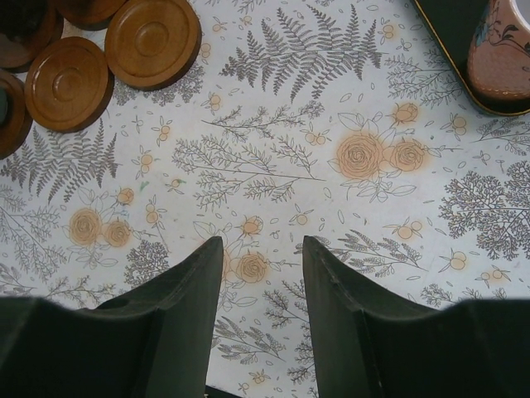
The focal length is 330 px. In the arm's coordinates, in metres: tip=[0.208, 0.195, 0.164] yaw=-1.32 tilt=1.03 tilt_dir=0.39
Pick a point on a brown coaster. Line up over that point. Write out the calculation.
Brown coaster: pixel (153, 35)
Going straight down, the gripper lands at: (301, 247)
Gap right in the image ≈ -0.154 m
Gap up in the image ≈ 0.225 m
Image right, in the arm's axes = (cos(yaw), sin(yaw)) = (cos(-1.32), sin(-1.32)) = (0.248, -0.969)
Image up, in the arm's axes = (-sin(yaw), cos(yaw)) = (0.969, 0.248)
Move = gap right × image right + gap up × image up = -0.154 × (0.248, -0.969) + 0.225 × (0.969, 0.248) = (0.180, 0.205) m
Target = tip + move = (0.208, 0.195) + (0.180, 0.205) = (0.388, 0.400) m
Length of the move = √(0.180² + 0.205²) = 0.273 m
Already lined up (within 0.02 m)? 0.273 ≥ 0.02, so no
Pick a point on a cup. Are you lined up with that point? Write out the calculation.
Cup: pixel (499, 51)
Going straight down, the gripper lands at: (301, 247)
Gap right in the image ≈ 0.138 m
Gap up in the image ≈ 0.123 m
Image right, in the arm's axes = (cos(yaw), sin(yaw)) = (cos(-1.32), sin(-1.32)) = (0.248, -0.969)
Image up, in the arm's axes = (-sin(yaw), cos(yaw)) = (0.969, 0.248)
Move = gap right × image right + gap up × image up = 0.138 × (0.248, -0.969) + 0.123 × (0.969, 0.248) = (0.153, -0.103) m
Target = tip + move = (0.208, 0.195) + (0.153, -0.103) = (0.361, 0.092) m
Length of the move = √(0.153² + (-0.103)²) = 0.184 m
Lined up (within 0.02 m)? 0.184 ≥ 0.02, so no
